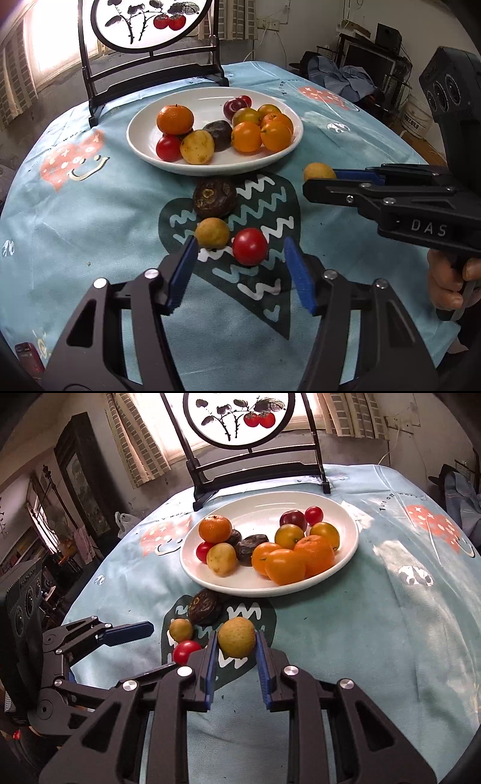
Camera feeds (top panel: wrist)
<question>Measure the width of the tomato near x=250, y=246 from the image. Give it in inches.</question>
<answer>1.1 inches</answer>
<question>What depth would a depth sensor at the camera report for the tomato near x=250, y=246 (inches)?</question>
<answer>5.3 inches</answer>
